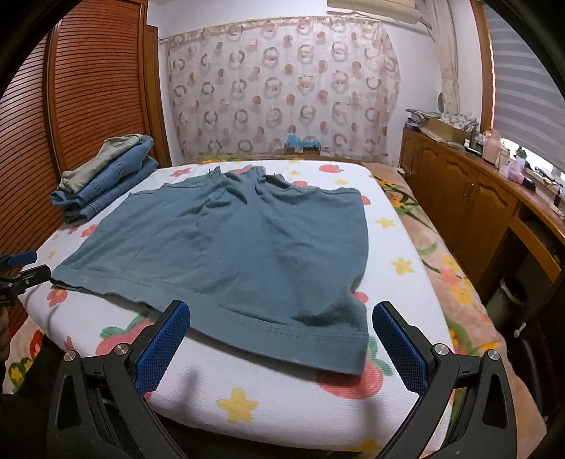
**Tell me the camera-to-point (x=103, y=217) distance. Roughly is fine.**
34 centimeters

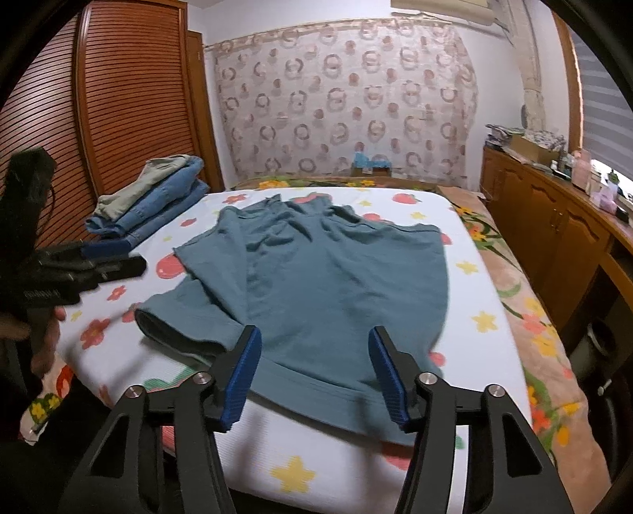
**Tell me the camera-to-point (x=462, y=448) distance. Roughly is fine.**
11 centimeters

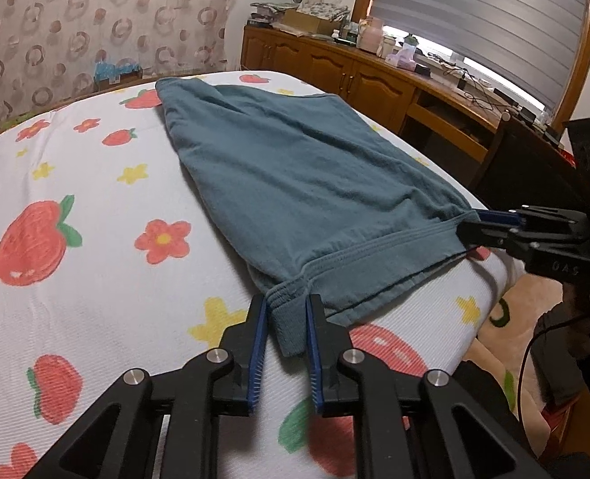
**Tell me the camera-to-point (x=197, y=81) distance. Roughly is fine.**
26 centimeters

